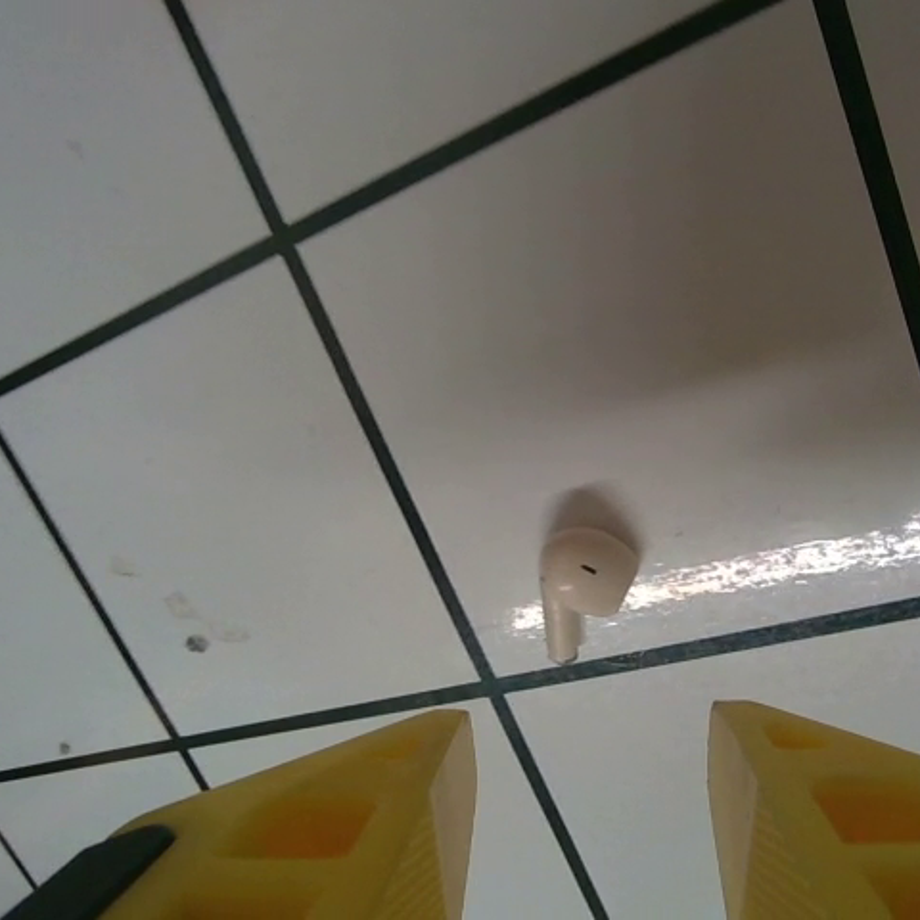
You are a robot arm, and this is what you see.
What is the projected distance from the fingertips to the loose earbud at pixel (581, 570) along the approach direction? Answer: 4.6 centimetres.
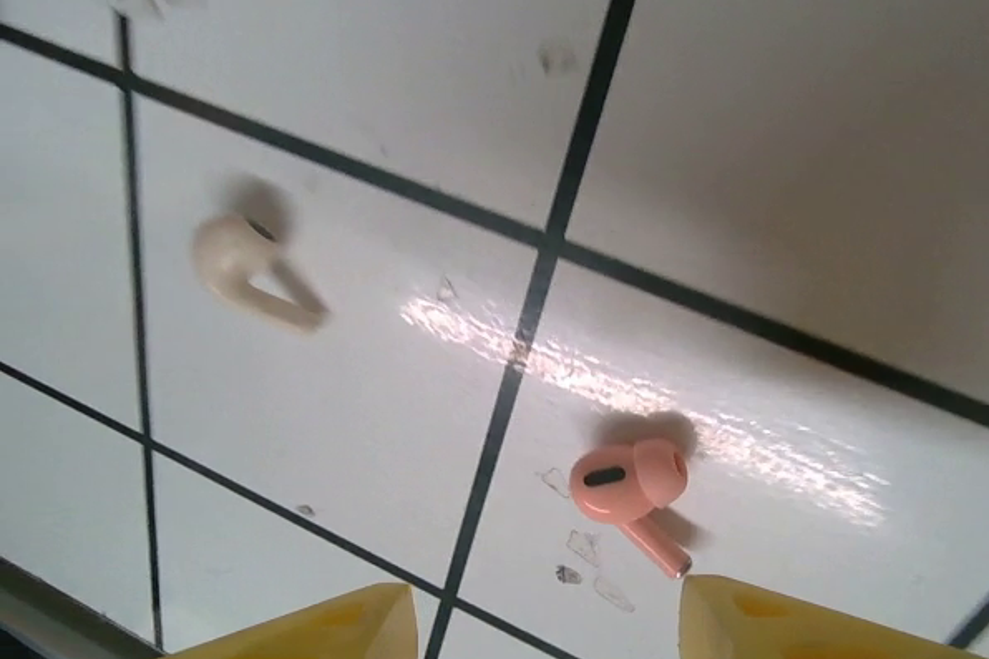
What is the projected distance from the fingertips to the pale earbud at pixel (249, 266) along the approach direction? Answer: 6.5 centimetres.
